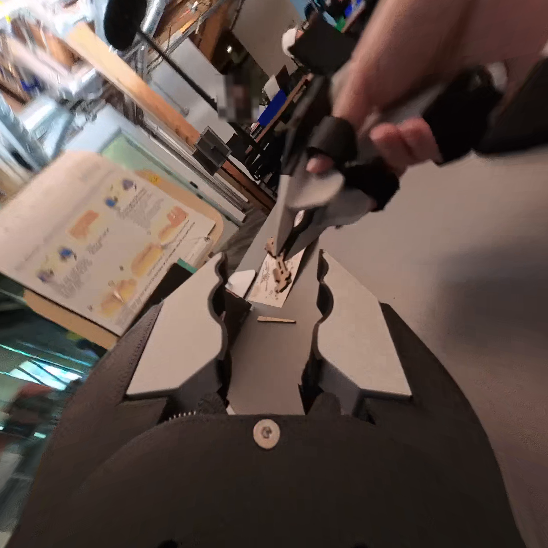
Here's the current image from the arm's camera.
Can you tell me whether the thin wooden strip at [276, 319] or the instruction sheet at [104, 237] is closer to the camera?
Of the instruction sheet at [104, 237] and the thin wooden strip at [276, 319], the one nearer the lens is the thin wooden strip.
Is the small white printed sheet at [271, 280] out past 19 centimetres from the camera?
Yes.
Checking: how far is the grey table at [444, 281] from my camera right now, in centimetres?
Seen from the camera, the grey table at [444, 281] lies at a depth of 20.3 centimetres.
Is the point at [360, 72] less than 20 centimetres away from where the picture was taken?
Yes.
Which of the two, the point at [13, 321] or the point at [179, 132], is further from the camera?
When the point at [13, 321] and the point at [179, 132] are compared by camera distance, the farther is the point at [13, 321].
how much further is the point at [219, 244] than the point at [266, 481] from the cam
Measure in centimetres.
How much farther the point at [219, 244] is than the point at [266, 481] from the camera: 480.0 centimetres.
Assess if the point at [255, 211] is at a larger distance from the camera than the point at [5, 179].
Yes.
